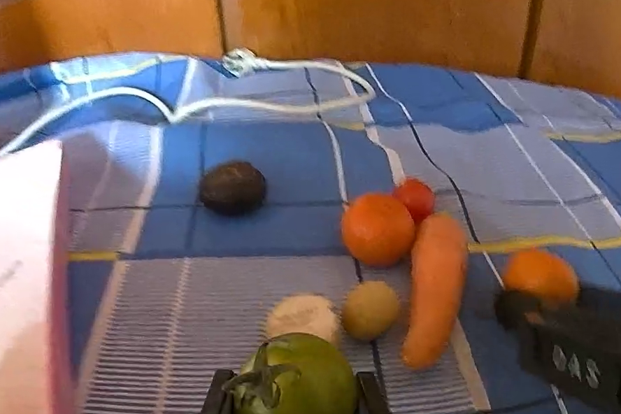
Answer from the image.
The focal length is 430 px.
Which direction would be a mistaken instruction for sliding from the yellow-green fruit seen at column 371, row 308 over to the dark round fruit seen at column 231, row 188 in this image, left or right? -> right
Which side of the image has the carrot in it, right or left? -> right
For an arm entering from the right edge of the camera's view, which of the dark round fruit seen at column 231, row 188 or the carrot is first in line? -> the carrot
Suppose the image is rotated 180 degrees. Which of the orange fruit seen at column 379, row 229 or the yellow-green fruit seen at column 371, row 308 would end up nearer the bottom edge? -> the orange fruit
